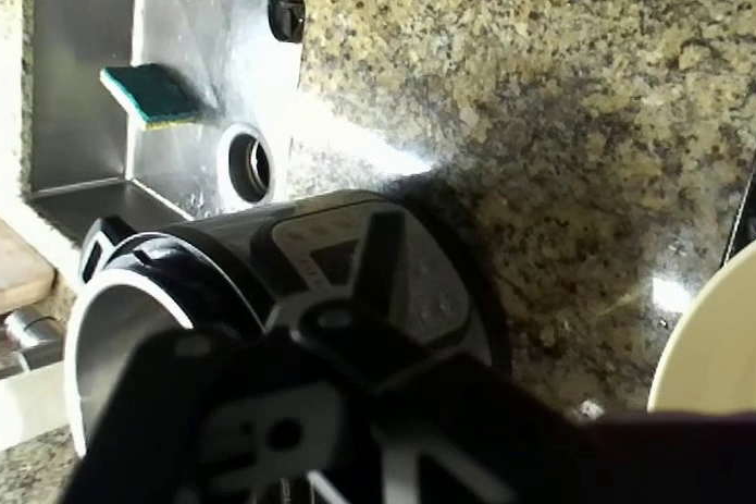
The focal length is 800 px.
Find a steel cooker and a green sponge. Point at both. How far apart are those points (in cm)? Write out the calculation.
Steel cooker: at (300, 253), depth ≈ 44.5 cm
Green sponge: at (153, 93), depth ≈ 103.3 cm
Offset in the image plane ≈ 35.2 cm
Depth offset = 103.3 - 44.5 = 58.8 cm
Total distance = sqrt(offset in the image plane^2 + depth offset^2) = sqrt(35.2^2 + 58.8^2) = 68.5 cm
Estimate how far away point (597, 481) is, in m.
0.075
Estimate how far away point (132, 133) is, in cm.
114.1
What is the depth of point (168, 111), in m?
1.009
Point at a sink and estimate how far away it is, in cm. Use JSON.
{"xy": [191, 23], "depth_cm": 102.1}
